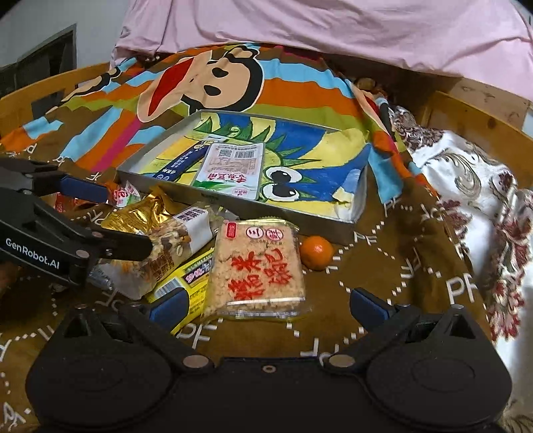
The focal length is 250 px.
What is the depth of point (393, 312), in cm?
8.6
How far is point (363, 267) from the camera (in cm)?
23.8
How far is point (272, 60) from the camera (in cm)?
56.0
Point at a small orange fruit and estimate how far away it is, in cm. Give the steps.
Location: (315, 250)
Edges: (302, 243), (330, 262)
Size in the image = √((330 - 302)² + (262 - 243)²) = 34 px
Physical size ≈ 3.2 cm
Depth = focal length × physical size / size in the image = 250 × 3.2 / 34 = 23.5 cm
